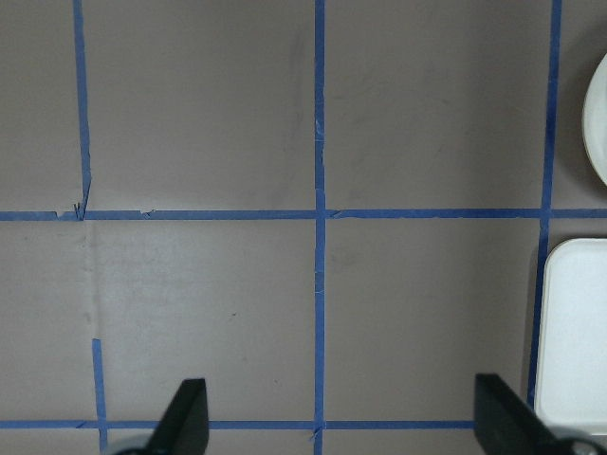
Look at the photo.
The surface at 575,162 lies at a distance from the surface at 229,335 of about 40.9 centimeters.
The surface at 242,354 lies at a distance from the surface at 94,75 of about 33.0 centimeters.
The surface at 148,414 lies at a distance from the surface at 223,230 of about 22.8 centimeters.
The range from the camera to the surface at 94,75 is 44.7 centimeters.
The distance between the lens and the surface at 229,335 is 48.4 centimeters.
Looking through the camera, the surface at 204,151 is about 45.7 centimeters away.
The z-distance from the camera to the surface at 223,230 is 46.8 centimeters.
